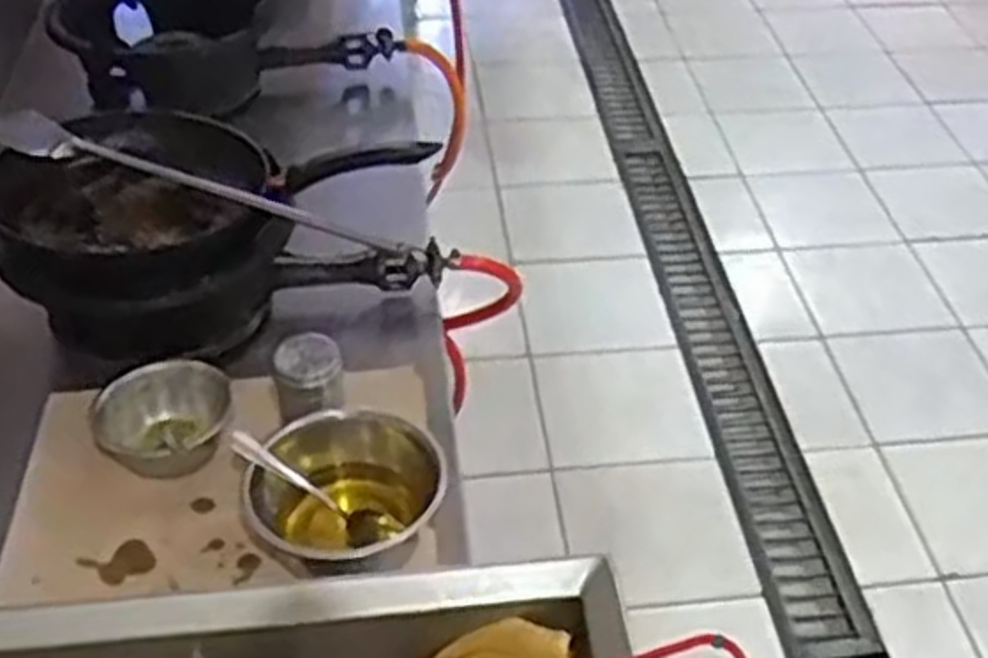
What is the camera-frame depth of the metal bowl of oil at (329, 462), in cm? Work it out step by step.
Opposite edges: (241, 489), (446, 489)
Actual size across the line of sight ≈ 18.2 cm
Apparent size = 446 - 241 = 205 px
Focal length ≈ 1140 px
Distance from the camera = focal length · actual size / apparent size = 1140 · 18.2 / 205 = 101.2 cm
